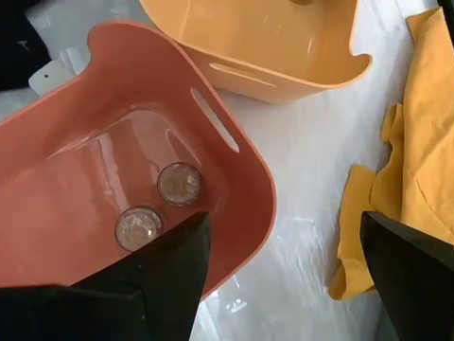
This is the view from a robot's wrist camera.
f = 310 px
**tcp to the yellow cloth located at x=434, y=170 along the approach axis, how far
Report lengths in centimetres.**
21.8 cm

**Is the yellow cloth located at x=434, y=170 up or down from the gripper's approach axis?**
down

